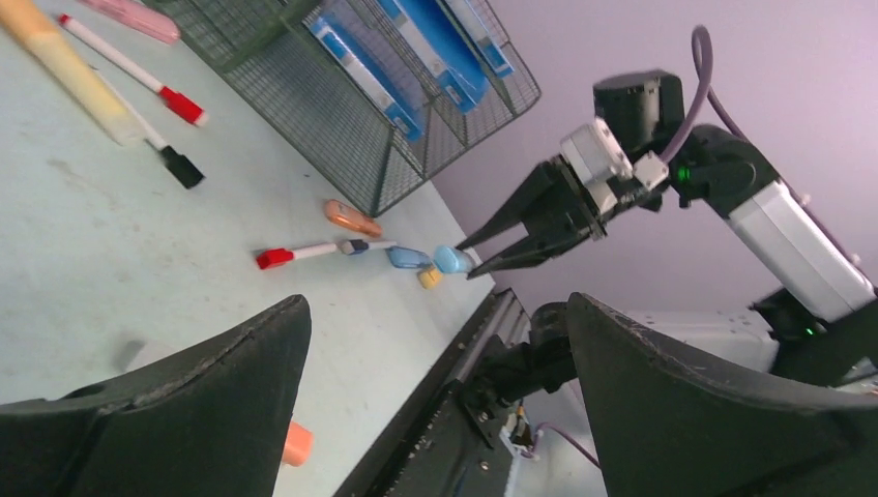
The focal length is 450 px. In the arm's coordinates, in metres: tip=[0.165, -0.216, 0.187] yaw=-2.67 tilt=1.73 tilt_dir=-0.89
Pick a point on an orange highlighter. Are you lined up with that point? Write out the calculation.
Orange highlighter: at (343, 214)
Going straight down, the gripper lands at: (138, 479)
Gap right in the picture ≈ 0.050 m
Gap up in the picture ≈ 0.303 m
Picture right, in the arm's axes = (cos(yaw), sin(yaw)) = (cos(-2.67), sin(-2.67)) = (-0.891, -0.454)
Picture up, in the arm's axes = (-sin(yaw), cos(yaw)) = (0.454, -0.891)
Move = gap right × picture right + gap up × picture up = 0.050 × (-0.891, -0.454) + 0.303 × (0.454, -0.891) = (0.093, -0.293) m
Goal = tip + move = (0.165, -0.216) + (0.093, -0.293) = (0.258, -0.509) m
Distance to move = √(0.093² + (-0.293)²) = 0.307 m
Lined up (within 0.02 m)? 0.307 ≥ 0.02, so no
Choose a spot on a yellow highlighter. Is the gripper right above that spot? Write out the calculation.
Yellow highlighter: at (26, 21)
Going straight down, the gripper lands at: (138, 479)
Gap right in the picture ≈ -0.207 m
Gap up in the picture ≈ 0.200 m
Picture right, in the arm's axes = (cos(yaw), sin(yaw)) = (cos(-2.67), sin(-2.67)) = (-0.891, -0.454)
Picture up, in the arm's axes = (-sin(yaw), cos(yaw)) = (0.454, -0.891)
Move = gap right × picture right + gap up × picture up = -0.207 × (-0.891, -0.454) + 0.200 × (0.454, -0.891) = (0.275, -0.084) m
Goal = tip + move = (0.165, -0.216) + (0.275, -0.084) = (0.440, -0.300) m
Distance to move = √(0.275² + (-0.084)²) = 0.288 m
Lined up (within 0.02 m)? 0.288 ≥ 0.02, so no
